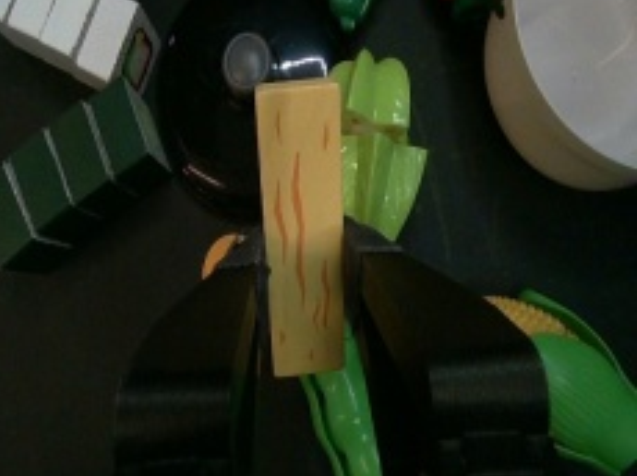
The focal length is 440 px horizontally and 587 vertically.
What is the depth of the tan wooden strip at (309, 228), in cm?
12.4
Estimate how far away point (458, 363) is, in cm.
7.2
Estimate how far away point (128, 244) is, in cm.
24.4
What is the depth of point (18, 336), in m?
0.24
